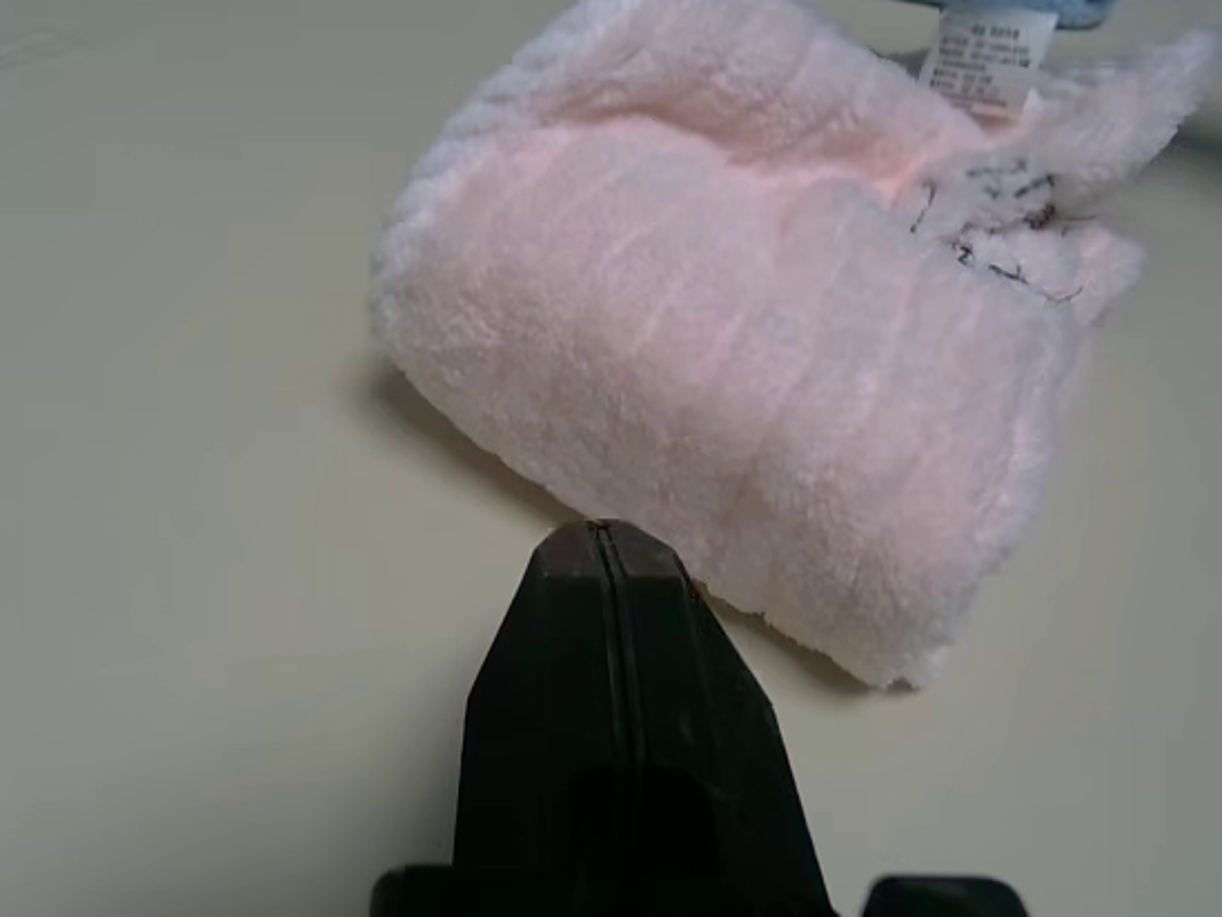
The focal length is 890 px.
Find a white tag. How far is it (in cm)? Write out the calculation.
Location: (989, 50)
Edges: (931, 47), (1037, 75)
Span in pixels = sqrt((1037 - 931)^2 + (75 - 47)^2) = 110 px
Real span ≈ 2.7 cm
Distance from the camera = focal length * real span / span in pixels = 890 * 2.7 / 110 = 21.8 cm
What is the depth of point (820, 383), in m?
0.16
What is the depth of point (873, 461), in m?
0.15
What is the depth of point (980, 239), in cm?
20.4
